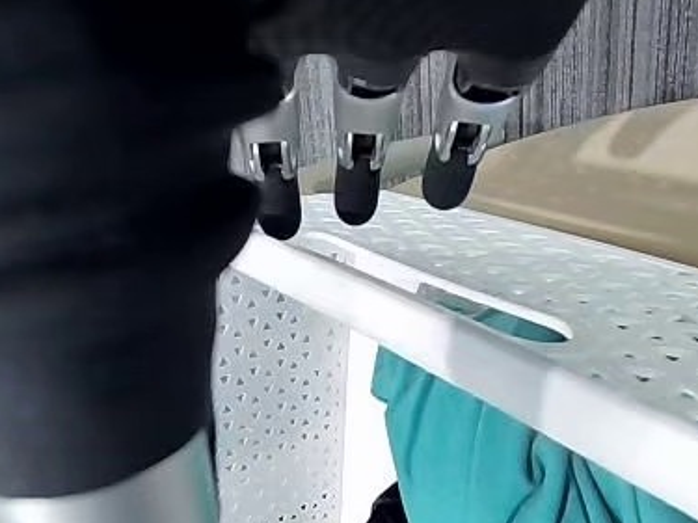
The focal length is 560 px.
What's the z-distance of point (246, 181) from the camera?
=> 6.6 cm.
Estimate, in the real 3D scene, the distance from point (602, 164) to point (246, 181).
=> 26.7 cm.
Is the camera more than 11 cm away from point (211, 414)?
=> No.
What's the range from the camera to point (40, 308)?
=> 5.1 cm.
the depth at point (644, 311)?
=> 17.7 cm.
Does point (602, 164) appear deeper in the image than point (58, 136)?
=> Yes.
If I drew a straight line from point (419, 19) to point (58, 136), how long would it be?
=> 4.9 cm.
Point (419, 19) is how far from the camera?
=> 7.6 cm.
